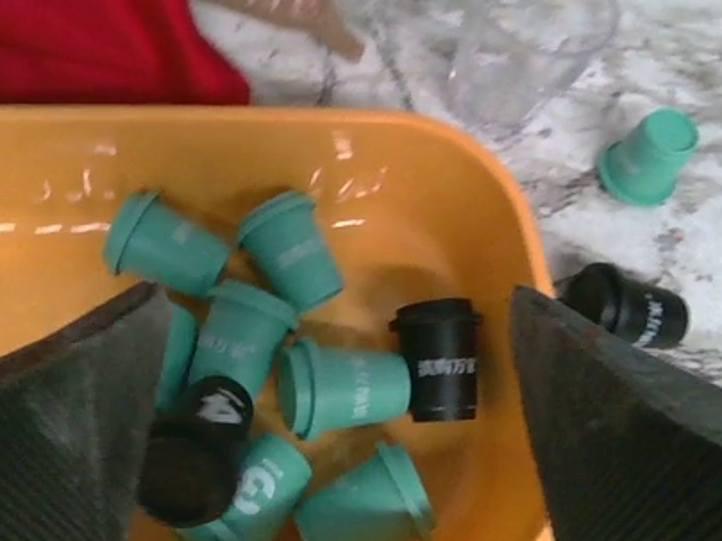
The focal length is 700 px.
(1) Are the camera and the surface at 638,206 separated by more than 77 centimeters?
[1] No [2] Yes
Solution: [1] No
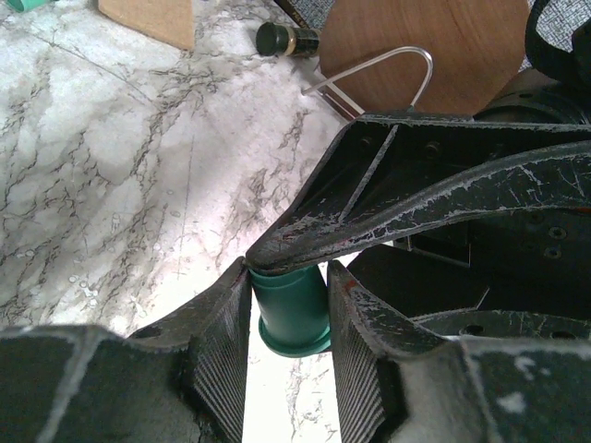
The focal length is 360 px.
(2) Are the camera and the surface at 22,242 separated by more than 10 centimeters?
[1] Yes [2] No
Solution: [1] Yes
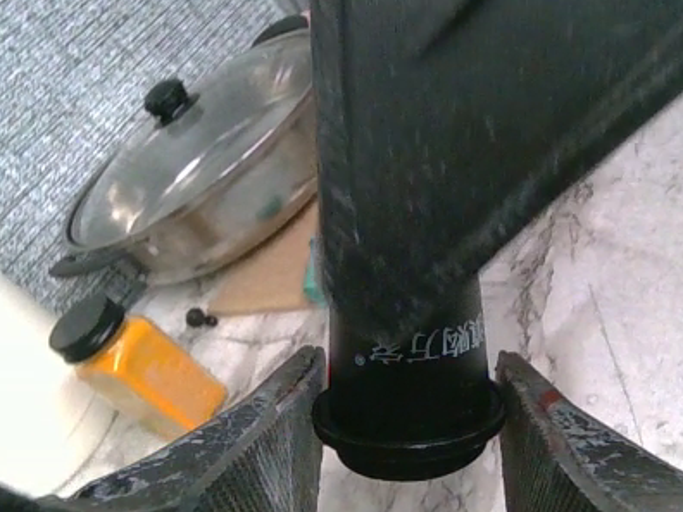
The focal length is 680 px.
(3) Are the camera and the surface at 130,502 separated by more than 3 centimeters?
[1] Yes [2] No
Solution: [1] Yes
